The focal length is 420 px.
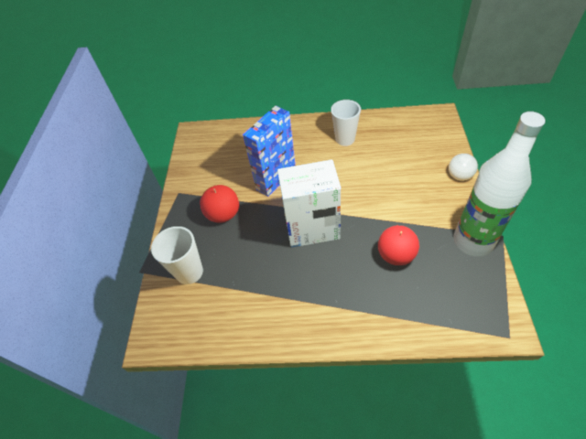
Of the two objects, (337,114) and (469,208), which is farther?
(337,114)

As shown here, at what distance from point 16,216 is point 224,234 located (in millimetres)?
365

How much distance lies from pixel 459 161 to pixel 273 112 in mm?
395

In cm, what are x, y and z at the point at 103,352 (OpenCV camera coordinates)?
(-42.3, 29.8, 93.4)

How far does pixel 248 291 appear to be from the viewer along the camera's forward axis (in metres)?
0.79

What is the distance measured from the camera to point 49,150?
0.78 m

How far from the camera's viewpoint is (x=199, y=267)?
79.1 cm

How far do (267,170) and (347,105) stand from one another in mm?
256

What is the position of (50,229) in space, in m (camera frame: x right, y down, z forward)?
(-0.449, 0.018, 0.774)

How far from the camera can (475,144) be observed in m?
1.99

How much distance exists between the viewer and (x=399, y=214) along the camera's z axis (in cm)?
86.1

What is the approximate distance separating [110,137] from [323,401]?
1035mm

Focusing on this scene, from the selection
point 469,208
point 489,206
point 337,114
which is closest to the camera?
point 489,206

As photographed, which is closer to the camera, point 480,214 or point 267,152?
point 480,214

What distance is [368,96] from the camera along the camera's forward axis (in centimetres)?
226.5

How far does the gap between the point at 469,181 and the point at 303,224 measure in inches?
15.29

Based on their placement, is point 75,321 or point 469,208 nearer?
point 469,208

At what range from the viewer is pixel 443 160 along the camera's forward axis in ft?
3.07

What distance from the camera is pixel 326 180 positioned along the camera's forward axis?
723mm

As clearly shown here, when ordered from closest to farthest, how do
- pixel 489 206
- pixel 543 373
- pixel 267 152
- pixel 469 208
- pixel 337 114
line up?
pixel 489 206 → pixel 469 208 → pixel 267 152 → pixel 337 114 → pixel 543 373

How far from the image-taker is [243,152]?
1007mm

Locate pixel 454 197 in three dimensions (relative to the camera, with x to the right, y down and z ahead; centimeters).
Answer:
(33.9, -4.7, 87.5)

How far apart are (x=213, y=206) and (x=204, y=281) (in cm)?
14.9
